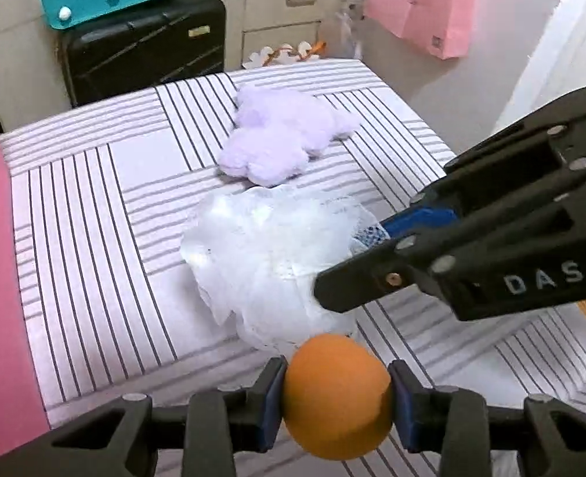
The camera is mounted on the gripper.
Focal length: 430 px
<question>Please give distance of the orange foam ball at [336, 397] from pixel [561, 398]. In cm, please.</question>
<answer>21.0cm</answer>
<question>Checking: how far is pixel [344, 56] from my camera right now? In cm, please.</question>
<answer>118.4cm</answer>
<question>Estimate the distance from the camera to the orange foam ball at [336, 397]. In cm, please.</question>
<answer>12.2cm</answer>
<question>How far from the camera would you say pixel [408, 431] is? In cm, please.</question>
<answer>10.4cm</answer>
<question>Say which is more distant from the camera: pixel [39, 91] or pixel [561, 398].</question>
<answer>pixel [39, 91]</answer>
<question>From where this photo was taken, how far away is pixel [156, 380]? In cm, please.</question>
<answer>22.2cm</answer>
